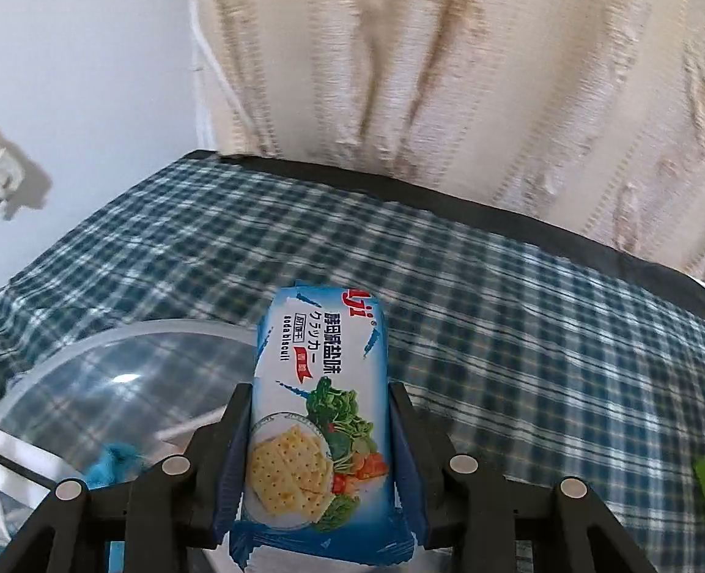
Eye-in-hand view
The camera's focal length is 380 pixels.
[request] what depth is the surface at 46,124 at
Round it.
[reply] approximately 24 centimetres
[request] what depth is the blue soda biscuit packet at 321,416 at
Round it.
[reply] approximately 10 centimetres
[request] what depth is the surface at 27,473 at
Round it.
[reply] approximately 10 centimetres
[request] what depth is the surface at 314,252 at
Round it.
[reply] approximately 31 centimetres
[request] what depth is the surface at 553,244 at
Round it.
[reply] approximately 37 centimetres
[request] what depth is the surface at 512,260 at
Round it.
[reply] approximately 33 centimetres
